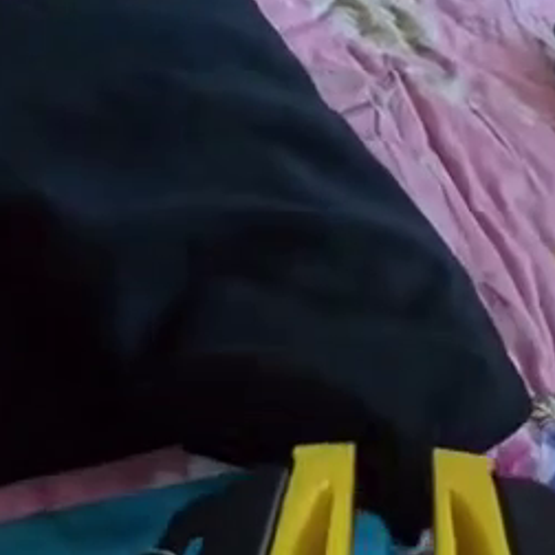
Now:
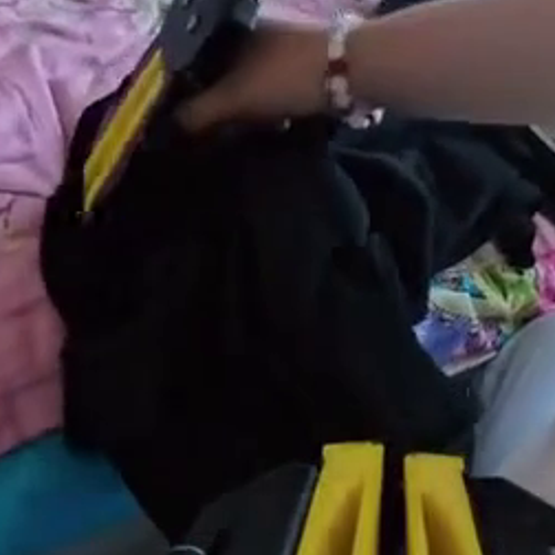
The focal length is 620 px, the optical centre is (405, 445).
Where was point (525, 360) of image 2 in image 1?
out of view
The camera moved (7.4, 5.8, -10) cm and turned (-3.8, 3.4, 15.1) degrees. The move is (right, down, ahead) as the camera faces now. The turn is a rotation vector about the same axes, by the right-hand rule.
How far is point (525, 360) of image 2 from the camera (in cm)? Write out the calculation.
Match in image 1: out of view, so can't triangulate
Depth ~ 59.0 cm
